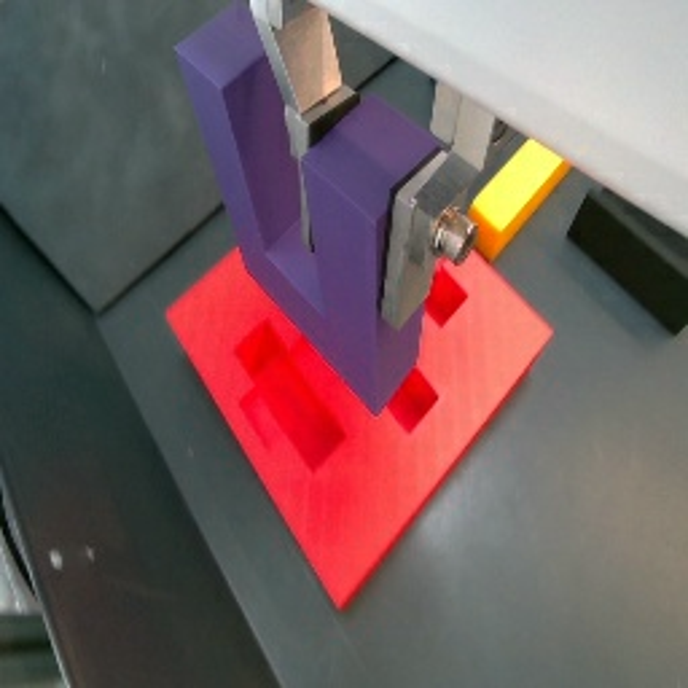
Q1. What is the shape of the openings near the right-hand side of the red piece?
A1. They are roughly square.

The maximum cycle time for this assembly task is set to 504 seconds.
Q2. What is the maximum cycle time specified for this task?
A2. 504 seconds

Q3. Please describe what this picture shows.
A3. A robotic gripper holds a purple U-shaped block above a red board with recessed slots on a dark grey surface, with a yellow block and a black block nearby.

Q4. Is the surface at (44, 47) or the surface at (143, 643) the nearer one?
A4. The surface at (143, 643).

Q5. From the camera, how far is the point at (404, 444) in inches? Round it. Say it as you would aloud.
A5. Twelve inches.

Q6. Estimate the distance between the camera and the surface at (649, 630). (in inches) Round it. Say it as you would aloud.
A6. Twelve inches.

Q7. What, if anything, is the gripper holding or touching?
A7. A purple block

Q8. Quick one: depth of the surface at (382, 391) in inches? Round it. Say it as you would aloud.
A8. Eight inches.

